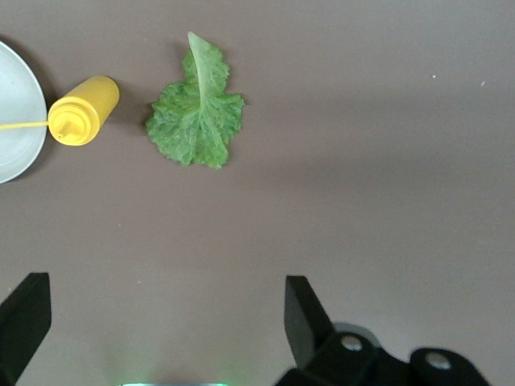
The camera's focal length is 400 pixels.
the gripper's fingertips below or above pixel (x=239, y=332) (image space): above
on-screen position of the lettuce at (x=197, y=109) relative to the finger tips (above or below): above
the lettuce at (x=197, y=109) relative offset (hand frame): right by 0.014 meters, up by 0.057 meters, forward by 0.335 meters
